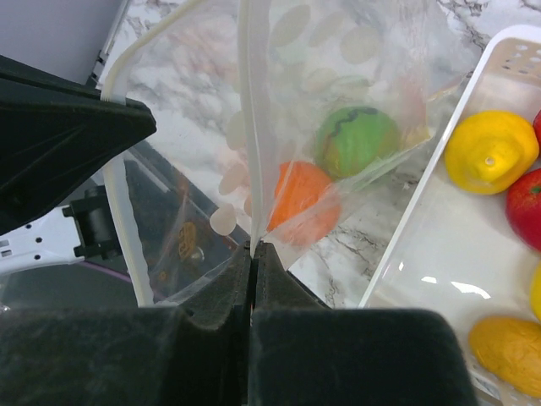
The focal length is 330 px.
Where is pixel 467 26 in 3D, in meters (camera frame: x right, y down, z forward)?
(0.196, -0.180, 0.330)

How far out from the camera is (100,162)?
16.6cm

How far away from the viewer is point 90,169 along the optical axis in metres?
0.163

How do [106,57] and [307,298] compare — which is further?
[106,57]

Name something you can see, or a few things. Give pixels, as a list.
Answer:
- green fruit [355, 139]
- zipper strip [247, 127]
- orange fruit [300, 204]

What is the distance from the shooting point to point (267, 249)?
0.424 ft

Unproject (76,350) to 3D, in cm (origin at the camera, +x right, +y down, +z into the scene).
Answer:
(-1.9, 1.4, 3.1)

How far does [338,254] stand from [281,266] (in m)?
0.313

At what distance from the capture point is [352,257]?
404 mm

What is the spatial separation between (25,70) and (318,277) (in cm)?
36.3

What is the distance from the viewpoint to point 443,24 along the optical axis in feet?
1.108

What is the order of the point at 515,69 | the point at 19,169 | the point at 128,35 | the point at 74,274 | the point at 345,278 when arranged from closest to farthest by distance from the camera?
the point at 19,169 → the point at 515,69 → the point at 345,278 → the point at 128,35 → the point at 74,274

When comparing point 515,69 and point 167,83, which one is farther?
point 167,83

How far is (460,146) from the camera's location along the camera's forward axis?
296 millimetres

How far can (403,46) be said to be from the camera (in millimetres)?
351

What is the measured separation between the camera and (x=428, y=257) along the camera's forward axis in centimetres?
36.6

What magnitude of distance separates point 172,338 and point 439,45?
1.314 feet

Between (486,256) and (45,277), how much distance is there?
750 mm
